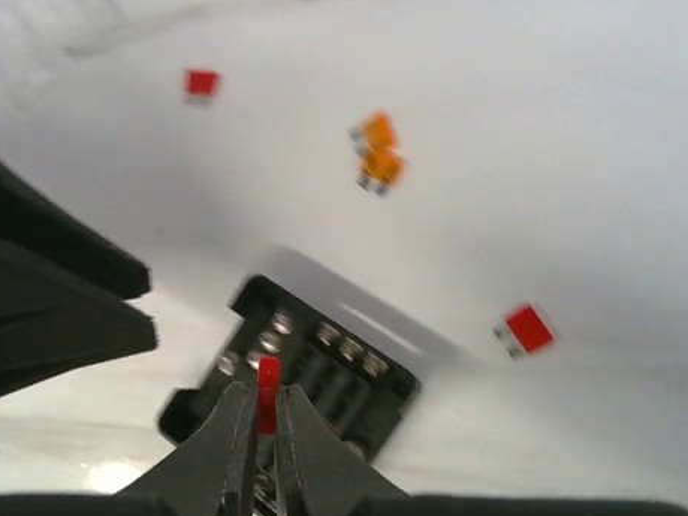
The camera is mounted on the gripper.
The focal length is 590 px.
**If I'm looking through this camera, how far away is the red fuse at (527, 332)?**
24.9 cm.

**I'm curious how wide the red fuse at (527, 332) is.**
1.9 cm.

